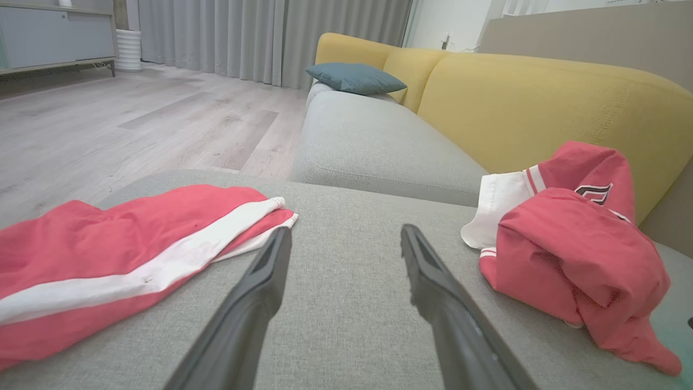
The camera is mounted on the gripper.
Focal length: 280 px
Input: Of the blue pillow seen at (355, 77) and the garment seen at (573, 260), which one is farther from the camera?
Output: the blue pillow
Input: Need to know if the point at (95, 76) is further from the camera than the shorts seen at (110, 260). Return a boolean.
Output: true
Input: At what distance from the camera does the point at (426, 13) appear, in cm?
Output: 273.1 cm
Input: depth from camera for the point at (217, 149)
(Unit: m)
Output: 1.440 m
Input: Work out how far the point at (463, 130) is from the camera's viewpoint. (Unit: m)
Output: 1.095 m
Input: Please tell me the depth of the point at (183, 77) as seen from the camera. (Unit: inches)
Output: 113.7 in
